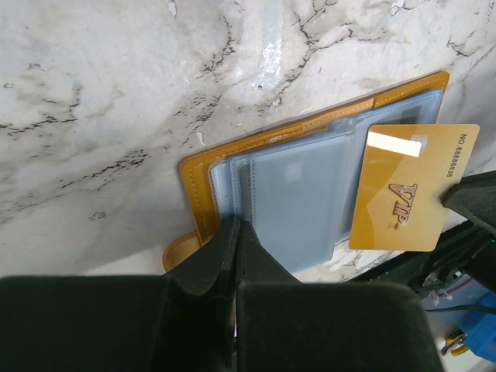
Grasp planning: width of the gold credit card? Give it in cm. A rough figure will do.

5 cm

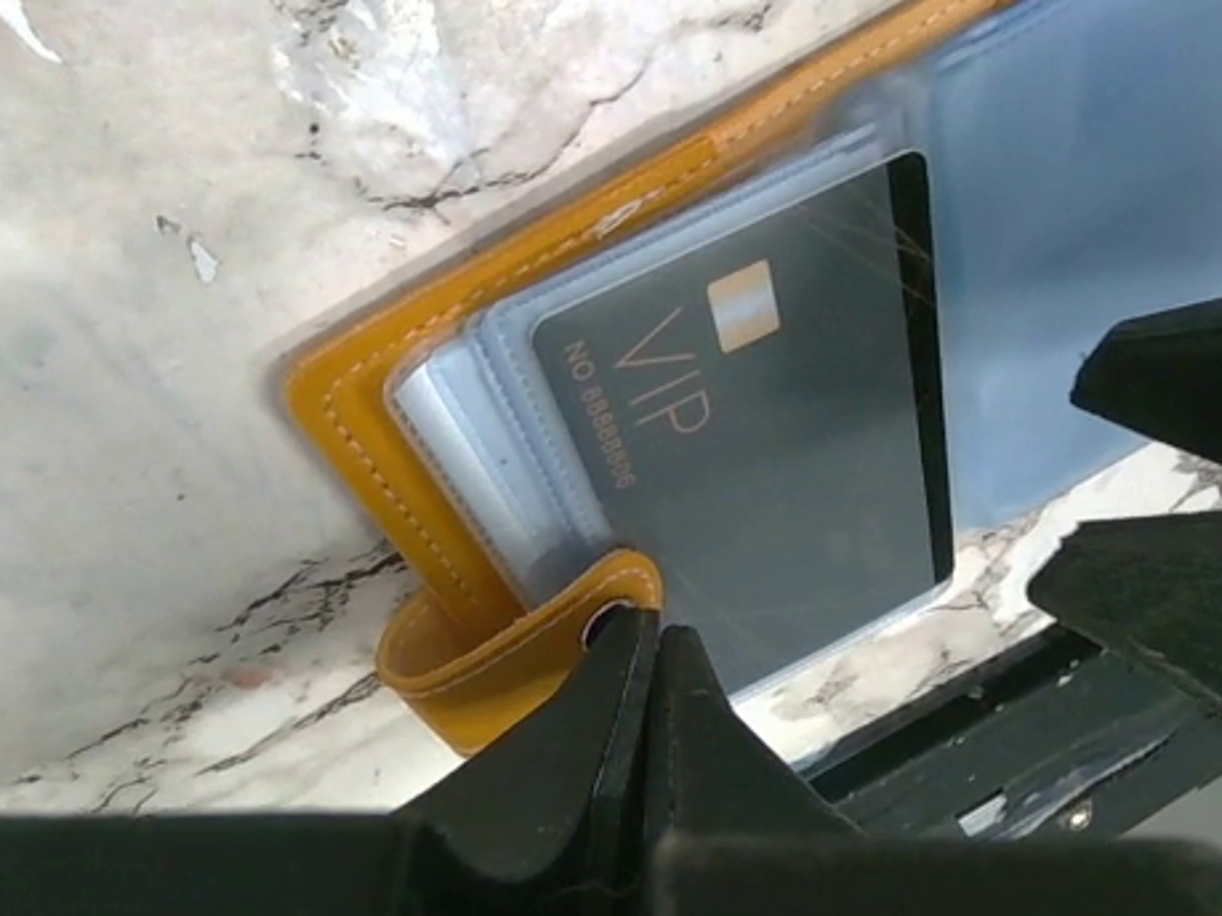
Grasp planning: width of the card? Give it in cm. A rough figure will do.

5 cm

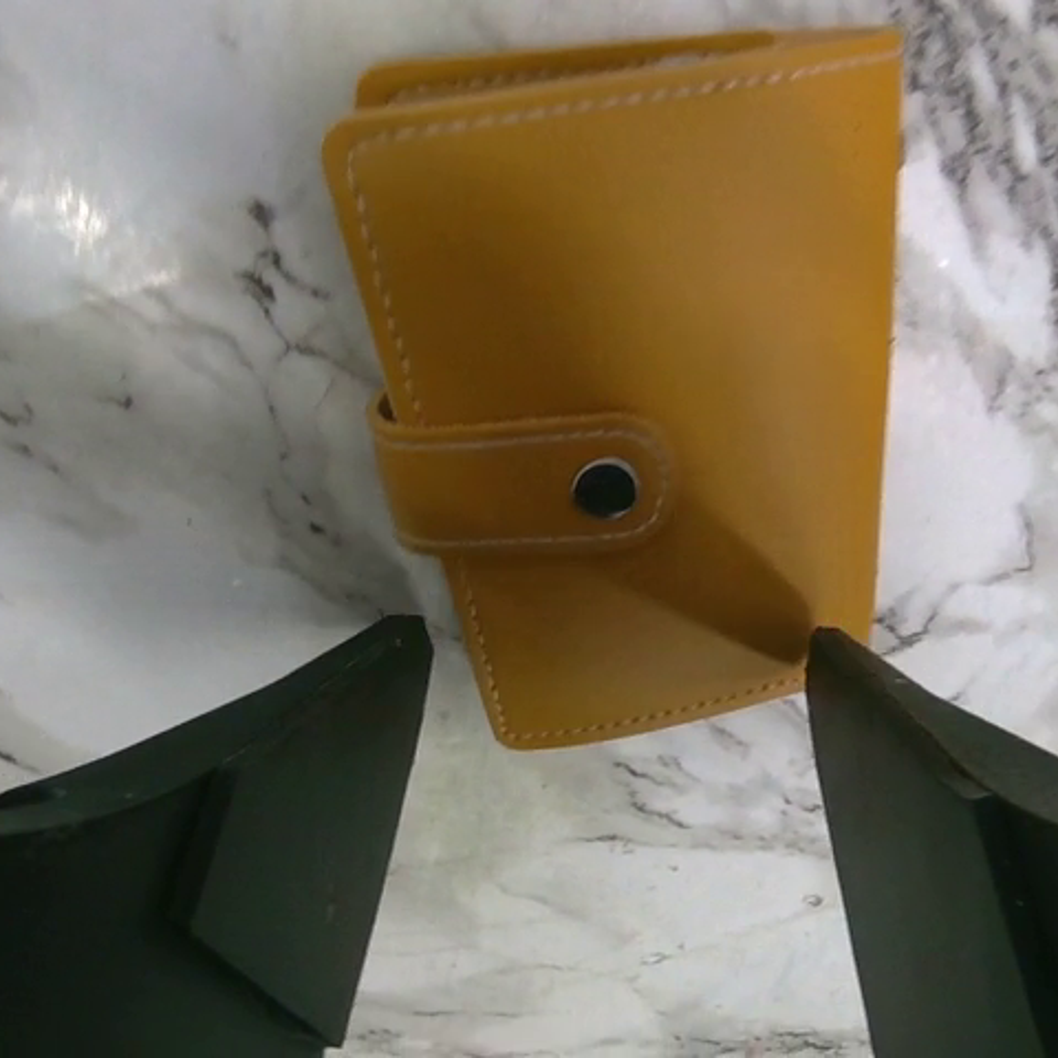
Grasp planning: width of the wallet? Give it in cm. A rough figure will do.

8 cm

